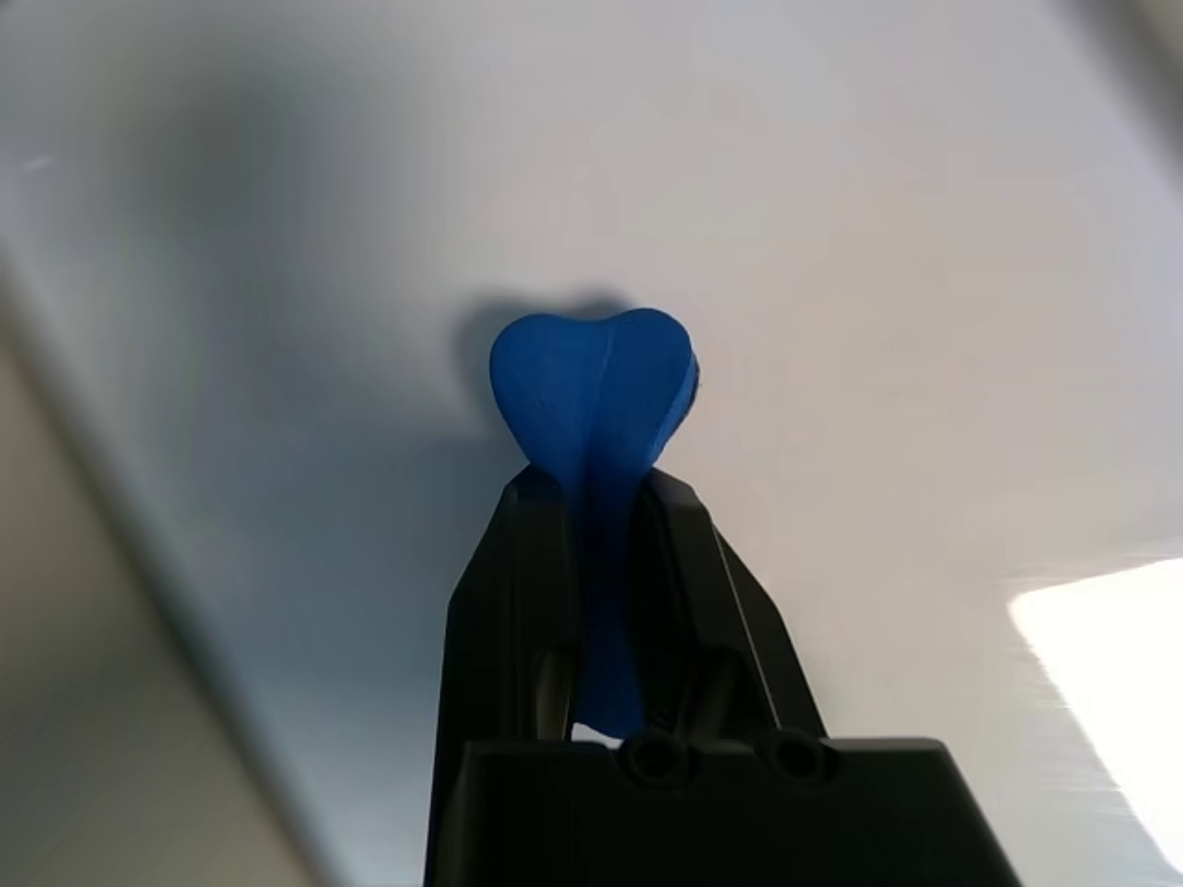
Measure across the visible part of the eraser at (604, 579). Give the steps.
Real span: about 7.3 cm
Edge pixels: (591, 321), (613, 734)
Span in pixels = sqrt((613 - 591)^2 + (734 - 321)^2) = 414 px
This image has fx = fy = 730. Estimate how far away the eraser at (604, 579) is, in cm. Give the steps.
Distance from the camera = focal length * real span / span in pixels = 730 * 7.3 / 414 = 12.9 cm
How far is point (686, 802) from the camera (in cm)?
6.3
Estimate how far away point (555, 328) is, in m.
0.133
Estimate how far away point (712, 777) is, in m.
0.065
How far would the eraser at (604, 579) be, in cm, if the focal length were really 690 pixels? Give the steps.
Distance from the camera = focal length * real span / span in pixels = 690 * 7.3 / 414 = 12.2 cm
